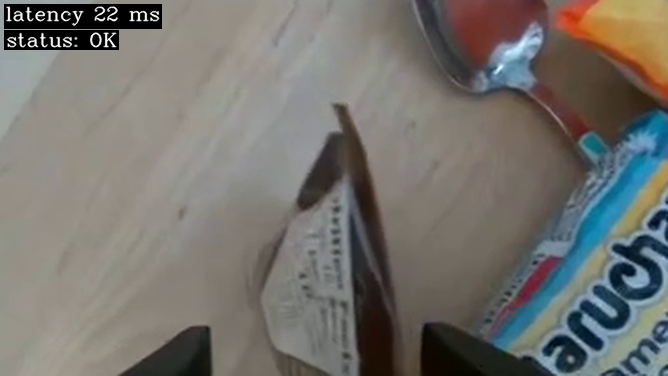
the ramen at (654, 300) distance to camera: 156 mm
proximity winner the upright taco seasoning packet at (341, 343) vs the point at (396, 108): the upright taco seasoning packet at (341, 343)
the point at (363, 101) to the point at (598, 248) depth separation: 35 mm
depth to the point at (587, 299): 158 mm
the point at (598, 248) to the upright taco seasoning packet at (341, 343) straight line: 114 mm
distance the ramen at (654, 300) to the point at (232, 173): 125 mm
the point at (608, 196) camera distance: 172 mm
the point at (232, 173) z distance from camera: 189 mm
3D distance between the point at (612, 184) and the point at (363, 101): 79 mm
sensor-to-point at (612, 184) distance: 174 mm
